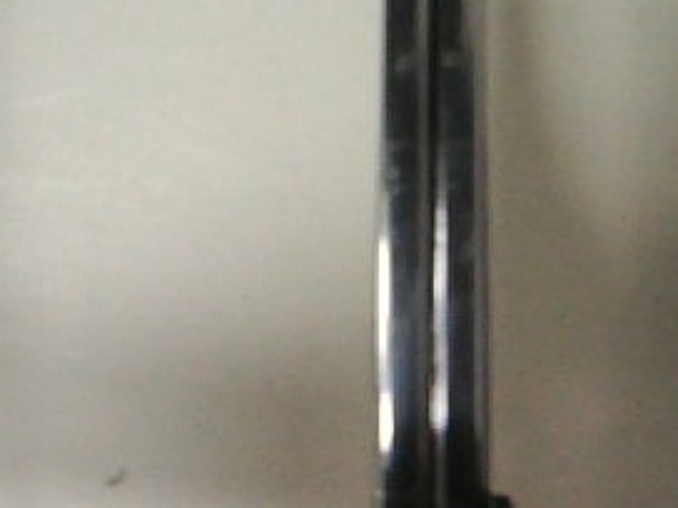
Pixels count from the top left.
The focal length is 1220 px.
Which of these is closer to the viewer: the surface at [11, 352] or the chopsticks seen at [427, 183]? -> the chopsticks seen at [427, 183]
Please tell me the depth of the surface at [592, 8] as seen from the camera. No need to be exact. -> 13 centimeters
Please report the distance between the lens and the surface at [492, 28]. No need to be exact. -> 14 centimeters
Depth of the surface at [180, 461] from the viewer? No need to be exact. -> 15 centimeters
